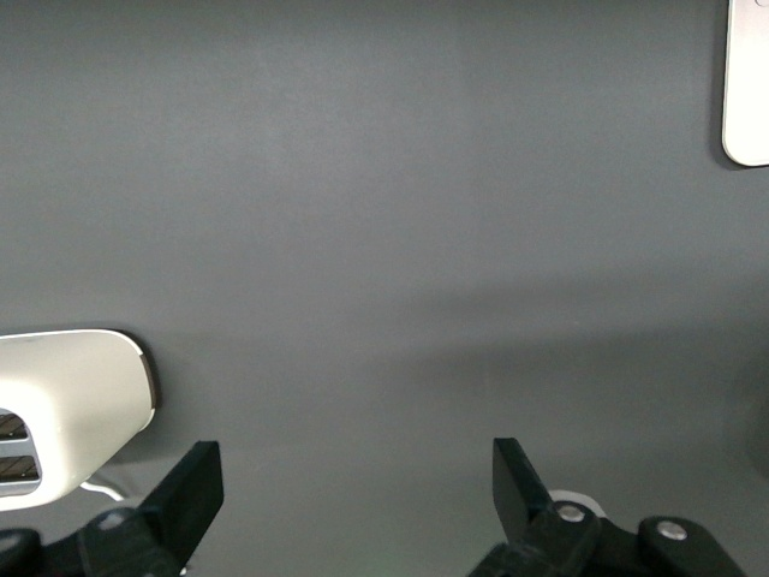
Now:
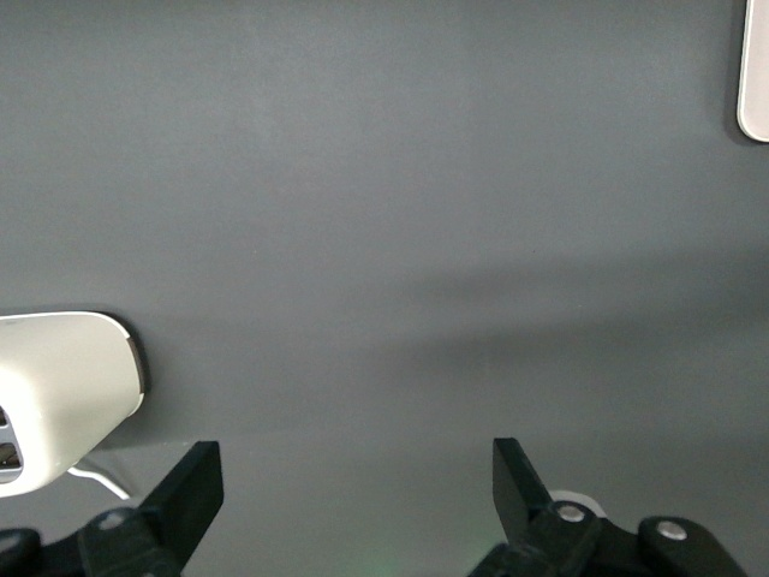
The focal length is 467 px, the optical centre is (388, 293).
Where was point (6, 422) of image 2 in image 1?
[27, 435]
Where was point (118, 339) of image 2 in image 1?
[131, 356]
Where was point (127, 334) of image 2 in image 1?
[140, 351]
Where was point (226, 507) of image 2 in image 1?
[233, 522]
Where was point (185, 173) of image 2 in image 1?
[198, 197]
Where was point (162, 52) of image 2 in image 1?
[179, 85]
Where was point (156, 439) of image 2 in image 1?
[166, 453]
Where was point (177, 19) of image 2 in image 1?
[193, 55]
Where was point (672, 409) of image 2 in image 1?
[669, 424]
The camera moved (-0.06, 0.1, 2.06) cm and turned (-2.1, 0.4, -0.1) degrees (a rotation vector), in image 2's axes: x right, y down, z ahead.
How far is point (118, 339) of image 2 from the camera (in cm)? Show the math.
In image 1: (131, 356)
Lens distortion: small
Corrected for the turn = (131, 356) rotated by (2.1, -0.4, 0.1) degrees = (128, 338)
Parallax in x = 128 - 118 = 10 px
Pixels from centre = 128 - 388 = -260 px
Depth = (focal length * move right - pixels from centre * move ahead) / parallax = (467 * (-0.06) - (-260) * 2.06) / 10 = (-28.02 - (-535.6)) / 10 = 507.58 / 10 = 50.8 cm
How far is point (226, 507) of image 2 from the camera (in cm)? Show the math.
In image 1: (233, 522)
Lens distortion: small
Corrected for the turn = (233, 522) rotated by (2.1, -0.4, 0.1) degrees = (232, 501)
Parallax in x = 232 - 226 = 6 px, too small to triangulate
Estimated depth ~ 60.8 cm
